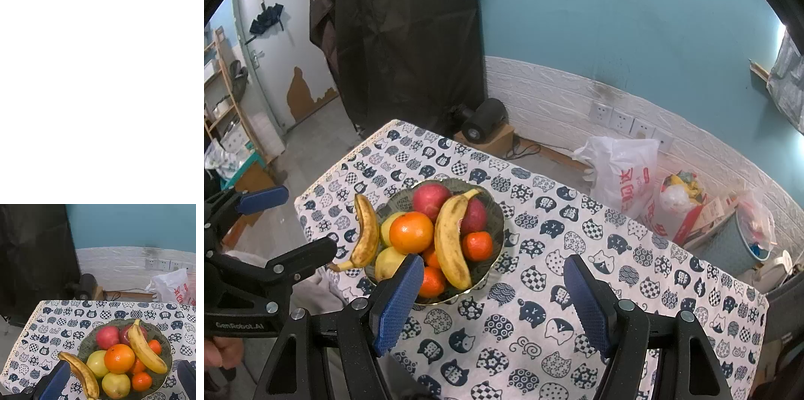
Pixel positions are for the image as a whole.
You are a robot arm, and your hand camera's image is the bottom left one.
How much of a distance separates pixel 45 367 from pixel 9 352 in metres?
0.86

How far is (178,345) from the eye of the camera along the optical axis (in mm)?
314

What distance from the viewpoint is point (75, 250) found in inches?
38.16

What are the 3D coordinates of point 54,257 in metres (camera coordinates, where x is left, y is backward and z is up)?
(0.265, -0.763, 0.267)

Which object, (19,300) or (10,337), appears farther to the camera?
(10,337)

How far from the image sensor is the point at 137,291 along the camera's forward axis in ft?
3.47

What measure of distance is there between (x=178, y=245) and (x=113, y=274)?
0.52m

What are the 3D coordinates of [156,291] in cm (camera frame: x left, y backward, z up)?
(-37.3, -83.2, 7.7)

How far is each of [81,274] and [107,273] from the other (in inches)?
8.76

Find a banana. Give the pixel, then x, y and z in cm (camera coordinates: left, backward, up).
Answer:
(146, 350), at (-10.3, -26.4, -10.3)

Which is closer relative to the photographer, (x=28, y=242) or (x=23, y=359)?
(x=23, y=359)

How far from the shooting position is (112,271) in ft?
3.32

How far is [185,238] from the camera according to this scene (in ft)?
2.20

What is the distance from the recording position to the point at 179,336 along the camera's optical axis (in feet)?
1.09

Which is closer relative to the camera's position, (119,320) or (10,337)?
(119,320)

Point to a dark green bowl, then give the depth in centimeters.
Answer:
[88, 342], 38.1 centimeters

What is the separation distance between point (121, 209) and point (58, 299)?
2.238 feet

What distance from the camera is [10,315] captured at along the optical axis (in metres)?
0.93

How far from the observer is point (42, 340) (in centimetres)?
45.9
